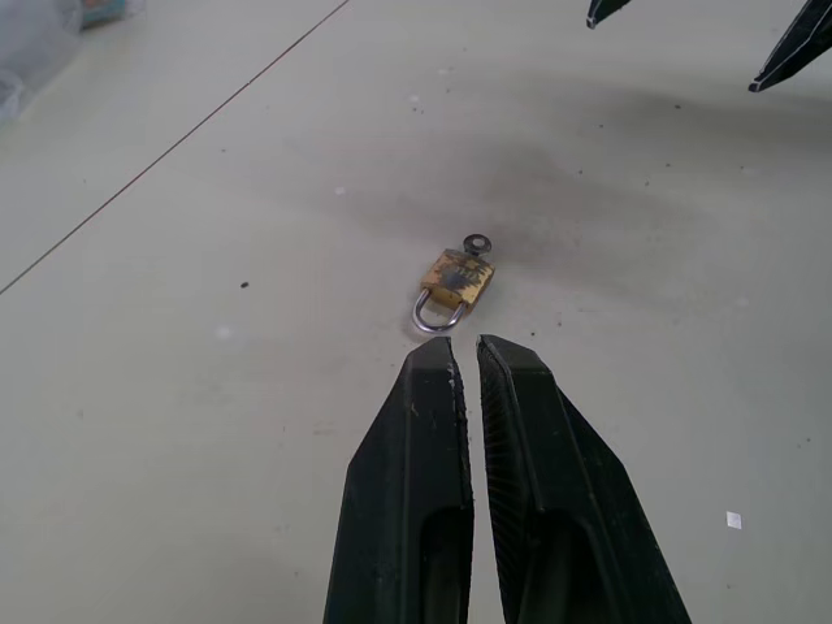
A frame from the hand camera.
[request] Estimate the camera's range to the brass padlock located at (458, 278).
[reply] In camera coordinates, the brass padlock located at (458, 278) has a depth of 20.8 centimeters.
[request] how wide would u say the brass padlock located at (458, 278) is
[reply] The brass padlock located at (458, 278) is roughly 2.4 centimeters across.
